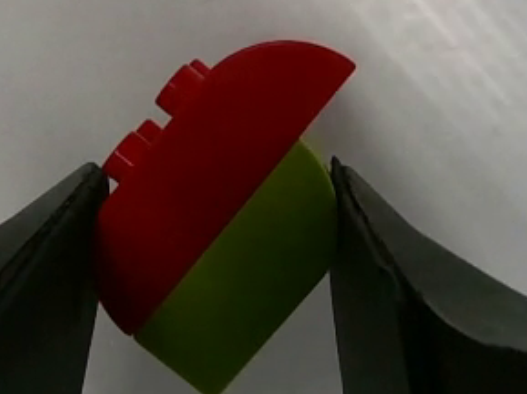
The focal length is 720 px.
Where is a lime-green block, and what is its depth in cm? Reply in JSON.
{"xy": [270, 256], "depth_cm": 12.5}
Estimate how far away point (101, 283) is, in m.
0.127
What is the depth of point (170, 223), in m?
0.124
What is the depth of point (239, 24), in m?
0.183
